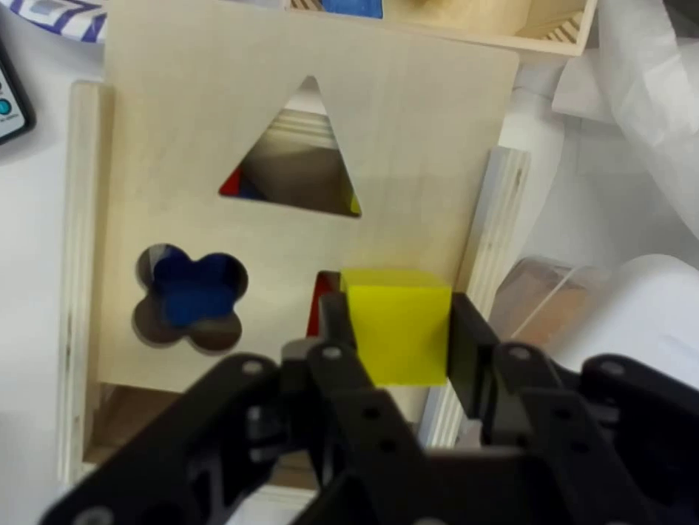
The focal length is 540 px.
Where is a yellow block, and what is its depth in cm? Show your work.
Pixel: (399, 333)
Endpoints: (352, 327), (448, 330)
Span in pixels = sqrt((448 - 352)**2 + (330 - 327)**2) = 96 px
True span ~ 2.7 cm
Distance = focal length * true span / span in pixels = 540 * 2.7 / 96 = 15.2 cm
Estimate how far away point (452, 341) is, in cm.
15.8
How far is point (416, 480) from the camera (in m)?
0.079
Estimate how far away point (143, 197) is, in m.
0.174
